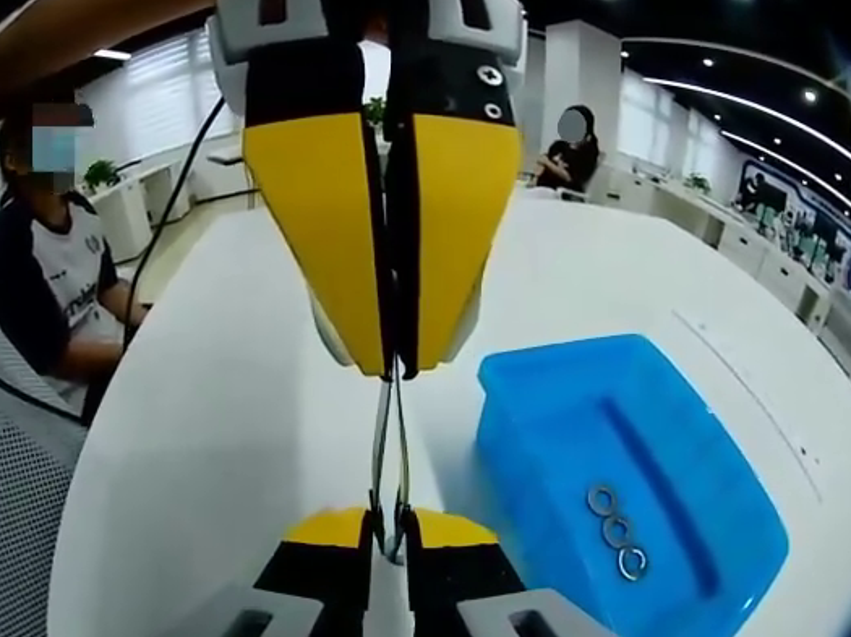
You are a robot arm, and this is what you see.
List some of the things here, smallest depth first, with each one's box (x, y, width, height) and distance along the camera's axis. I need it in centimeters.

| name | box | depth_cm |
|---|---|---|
| white cabinet | [89, 180, 63, 84] | 212.1 |
| white cabinet | [590, 165, 65, 51] | 238.5 |
| white cabinet | [133, 162, 58, 63] | 279.2 |

